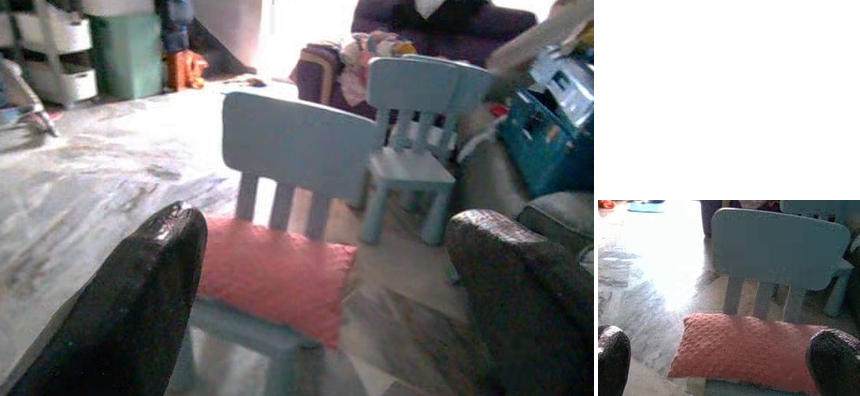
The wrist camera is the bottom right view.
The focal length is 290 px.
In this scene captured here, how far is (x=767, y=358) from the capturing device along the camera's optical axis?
29.17 inches

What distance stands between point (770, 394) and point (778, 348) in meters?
0.118

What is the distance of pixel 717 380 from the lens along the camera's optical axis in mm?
737

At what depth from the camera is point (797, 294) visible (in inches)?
35.28

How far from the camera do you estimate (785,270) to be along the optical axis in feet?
2.842

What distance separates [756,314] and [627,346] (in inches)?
32.88

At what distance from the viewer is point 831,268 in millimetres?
856

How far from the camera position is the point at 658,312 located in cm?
148.1

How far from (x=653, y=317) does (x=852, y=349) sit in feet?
4.650

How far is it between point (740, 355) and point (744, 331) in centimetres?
9.0

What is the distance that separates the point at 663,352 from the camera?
1245 millimetres

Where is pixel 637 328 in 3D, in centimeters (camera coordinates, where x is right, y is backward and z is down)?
(-43.4, -135.5, 14.6)

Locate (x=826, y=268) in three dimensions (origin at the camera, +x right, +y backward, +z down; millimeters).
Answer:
(269, -856, -82)

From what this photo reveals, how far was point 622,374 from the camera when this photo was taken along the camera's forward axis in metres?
0.095

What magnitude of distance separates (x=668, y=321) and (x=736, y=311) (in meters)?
0.602

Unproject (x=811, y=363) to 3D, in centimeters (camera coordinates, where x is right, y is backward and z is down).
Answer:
(2.9, -10.6, 2.4)

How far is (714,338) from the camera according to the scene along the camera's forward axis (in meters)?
0.779
